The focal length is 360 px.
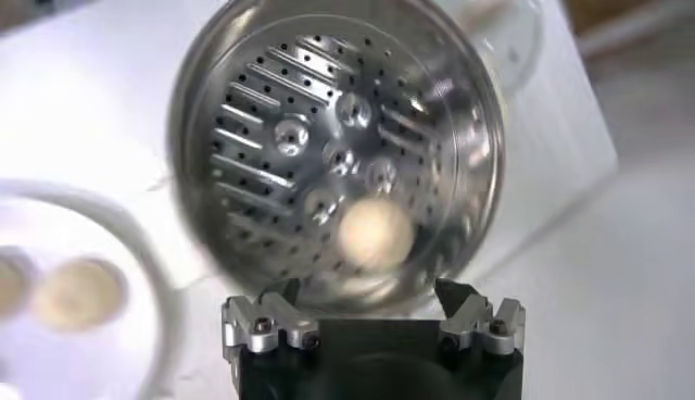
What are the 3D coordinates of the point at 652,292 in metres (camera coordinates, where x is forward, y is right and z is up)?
(0.446, 0.380, -0.115)

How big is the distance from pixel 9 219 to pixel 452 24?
1.641 ft

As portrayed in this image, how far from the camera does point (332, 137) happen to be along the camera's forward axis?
1.199ft

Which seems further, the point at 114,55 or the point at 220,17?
the point at 114,55

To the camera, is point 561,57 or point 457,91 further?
point 561,57

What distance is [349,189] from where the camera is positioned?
0.374 meters

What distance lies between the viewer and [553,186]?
2.124ft

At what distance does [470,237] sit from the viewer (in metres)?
0.335

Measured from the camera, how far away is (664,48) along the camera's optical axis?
3.942 ft

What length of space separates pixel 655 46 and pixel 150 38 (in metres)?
1.572

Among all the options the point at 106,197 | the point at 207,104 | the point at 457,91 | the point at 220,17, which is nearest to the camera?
the point at 220,17

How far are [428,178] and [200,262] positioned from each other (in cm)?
31.0

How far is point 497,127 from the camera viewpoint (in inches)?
13.52

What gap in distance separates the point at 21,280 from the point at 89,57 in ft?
0.889

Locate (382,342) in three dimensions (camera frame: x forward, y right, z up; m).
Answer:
(0.147, 0.013, -0.058)

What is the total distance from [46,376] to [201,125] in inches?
14.16

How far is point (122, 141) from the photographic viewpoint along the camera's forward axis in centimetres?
43.5

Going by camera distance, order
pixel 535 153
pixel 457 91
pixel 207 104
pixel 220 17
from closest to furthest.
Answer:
pixel 220 17 < pixel 207 104 < pixel 457 91 < pixel 535 153

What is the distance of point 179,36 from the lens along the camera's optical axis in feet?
1.495

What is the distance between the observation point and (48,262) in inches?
15.90

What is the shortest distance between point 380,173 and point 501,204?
0.325m

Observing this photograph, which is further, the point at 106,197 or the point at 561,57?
the point at 561,57

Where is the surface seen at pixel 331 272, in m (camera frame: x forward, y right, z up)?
(0.371, -0.021, -0.074)
